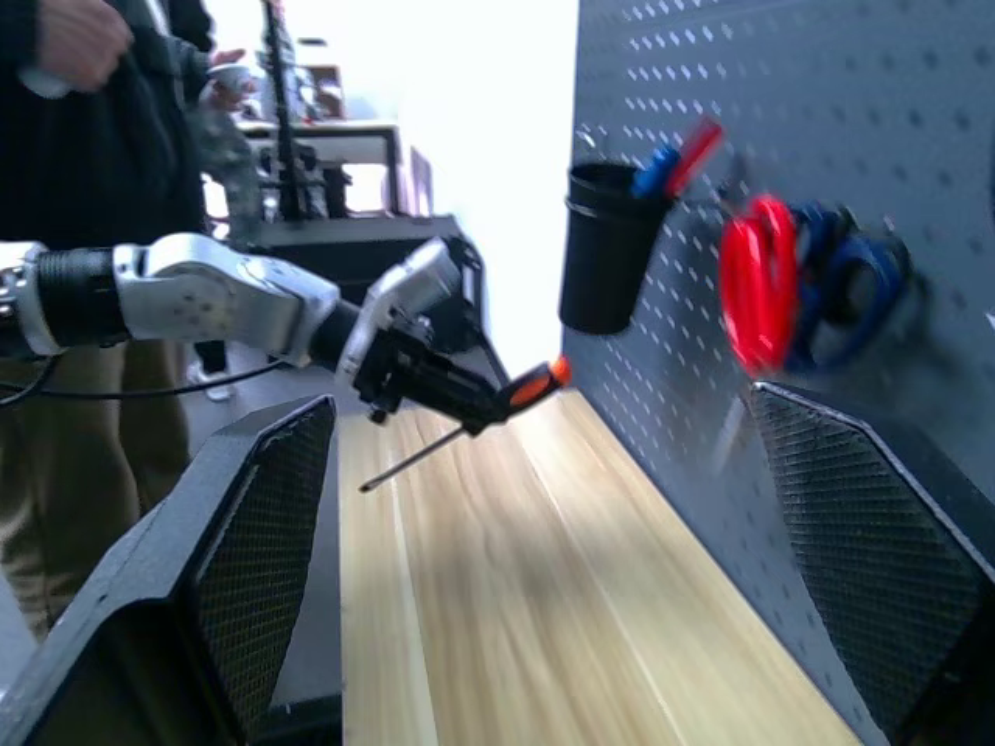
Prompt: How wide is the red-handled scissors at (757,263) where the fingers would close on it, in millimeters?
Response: 40 mm

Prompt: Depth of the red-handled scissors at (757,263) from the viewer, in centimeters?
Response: 29.9 cm

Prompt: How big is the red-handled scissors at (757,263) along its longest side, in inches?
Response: 3.5 in

